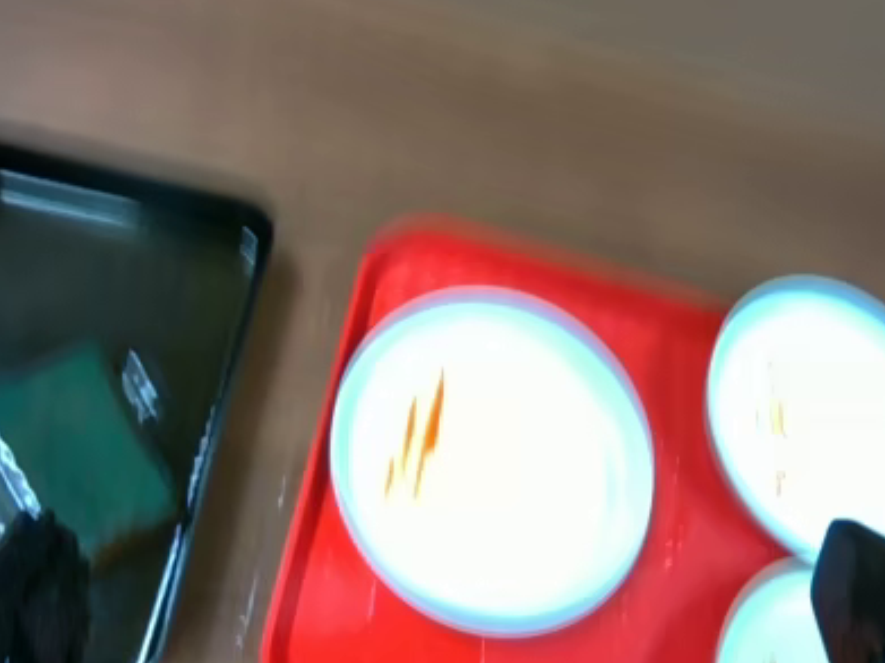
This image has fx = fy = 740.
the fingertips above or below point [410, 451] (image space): below
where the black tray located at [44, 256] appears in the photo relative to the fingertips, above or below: above
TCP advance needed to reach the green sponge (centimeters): 19.7
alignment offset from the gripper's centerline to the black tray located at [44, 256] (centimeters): left 23.0, down 8.8
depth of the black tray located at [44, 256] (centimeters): 41.4
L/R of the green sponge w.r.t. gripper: left
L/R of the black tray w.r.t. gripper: left
